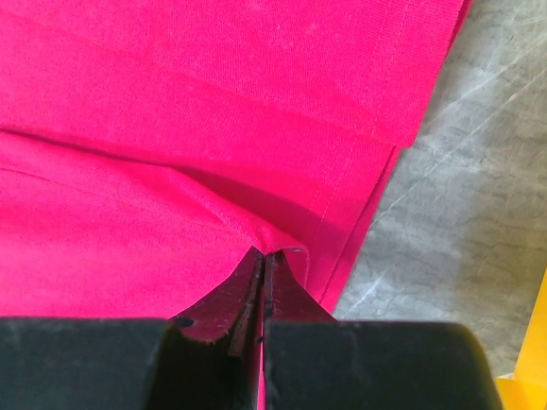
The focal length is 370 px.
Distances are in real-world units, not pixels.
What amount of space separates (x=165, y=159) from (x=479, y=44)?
13.3 centimetres

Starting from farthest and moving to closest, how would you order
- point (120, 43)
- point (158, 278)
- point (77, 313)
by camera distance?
point (77, 313)
point (158, 278)
point (120, 43)

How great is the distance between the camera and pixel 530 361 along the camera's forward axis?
6.08 inches

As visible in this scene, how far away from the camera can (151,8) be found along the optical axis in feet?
0.47

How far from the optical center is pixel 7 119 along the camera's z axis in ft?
0.59

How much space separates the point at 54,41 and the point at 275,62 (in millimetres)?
98

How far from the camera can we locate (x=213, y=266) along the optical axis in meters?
0.18

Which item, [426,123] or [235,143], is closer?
[426,123]

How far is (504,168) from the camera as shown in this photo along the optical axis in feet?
0.46

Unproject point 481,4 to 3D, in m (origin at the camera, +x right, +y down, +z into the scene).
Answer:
(0.069, -0.066, 0.121)

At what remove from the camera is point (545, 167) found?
135 millimetres

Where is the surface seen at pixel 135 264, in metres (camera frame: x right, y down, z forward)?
(-0.071, 0.031, 0.193)

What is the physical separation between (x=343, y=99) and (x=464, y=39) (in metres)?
0.04

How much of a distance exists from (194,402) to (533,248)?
0.15 m

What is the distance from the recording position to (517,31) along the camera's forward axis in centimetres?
12.1

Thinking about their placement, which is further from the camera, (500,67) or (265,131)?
(265,131)

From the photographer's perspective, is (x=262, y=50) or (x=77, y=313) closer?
(x=262, y=50)

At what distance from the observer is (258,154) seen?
0.16 m

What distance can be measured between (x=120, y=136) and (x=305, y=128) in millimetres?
86

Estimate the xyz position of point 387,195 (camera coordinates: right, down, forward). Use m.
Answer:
(0.048, -0.004, 0.154)

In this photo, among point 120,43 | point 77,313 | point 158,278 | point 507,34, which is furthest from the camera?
point 77,313

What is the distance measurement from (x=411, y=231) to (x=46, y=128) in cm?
17.5

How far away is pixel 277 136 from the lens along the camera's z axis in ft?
0.51
